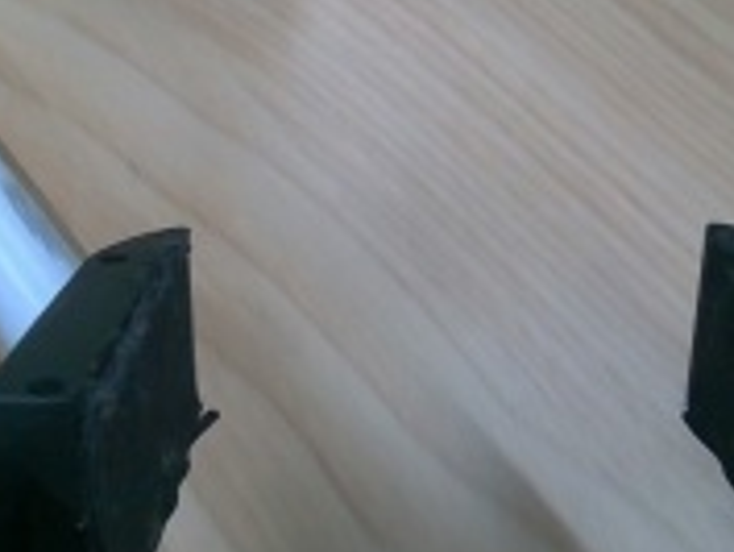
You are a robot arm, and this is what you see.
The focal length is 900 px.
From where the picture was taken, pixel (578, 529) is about 0.13 metres away.
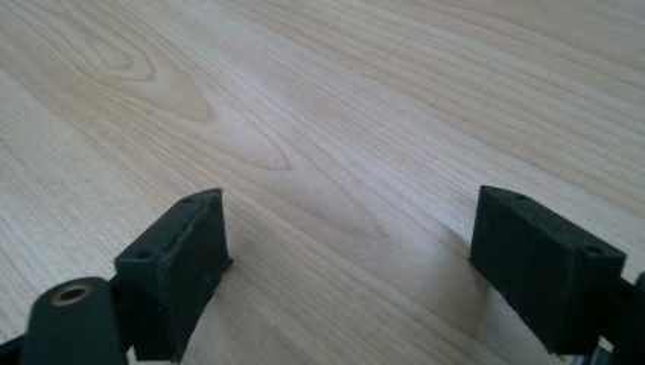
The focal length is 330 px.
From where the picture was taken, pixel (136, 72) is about 0.15 metres away.
